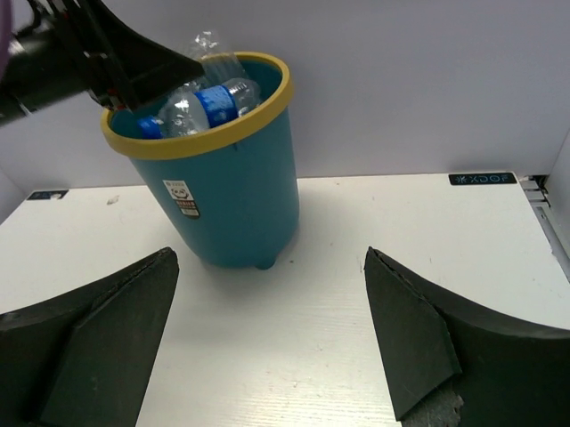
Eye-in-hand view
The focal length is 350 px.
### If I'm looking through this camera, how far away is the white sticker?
43.4 cm

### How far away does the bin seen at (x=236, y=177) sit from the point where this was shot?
41.9 cm

